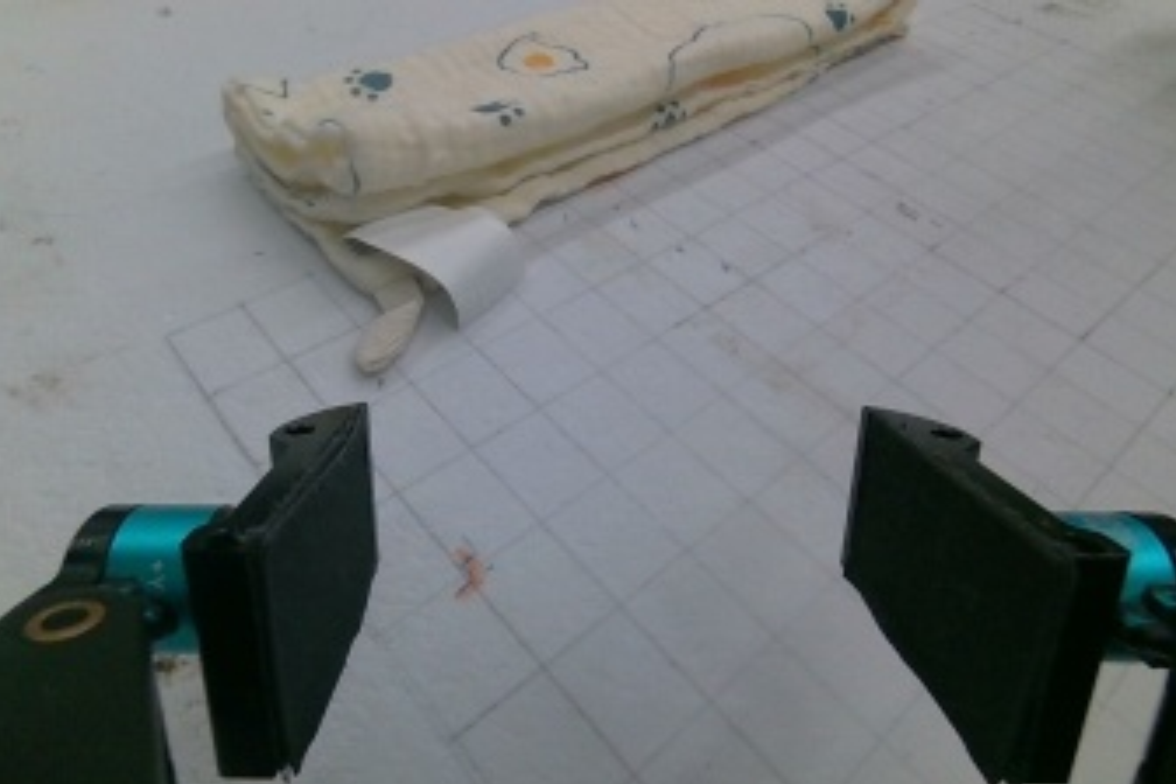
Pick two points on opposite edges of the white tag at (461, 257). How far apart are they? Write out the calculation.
Actual size ~ 3.4 cm
Edge pixels: (406, 211), (503, 292)
Apparent size = sqrt((503 - 406)**2 + (292 - 211)**2) = 126 px
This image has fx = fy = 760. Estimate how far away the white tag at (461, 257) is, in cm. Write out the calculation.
Depth = focal length * actual size / apparent size = 760 * 3.4 / 126 = 20.5 cm
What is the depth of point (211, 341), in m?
0.185
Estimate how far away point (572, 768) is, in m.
0.129
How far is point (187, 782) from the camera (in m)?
0.123
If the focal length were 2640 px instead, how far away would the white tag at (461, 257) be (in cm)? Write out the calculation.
Depth = focal length * actual size / apparent size = 2640 * 3.4 / 126 = 71.2 cm
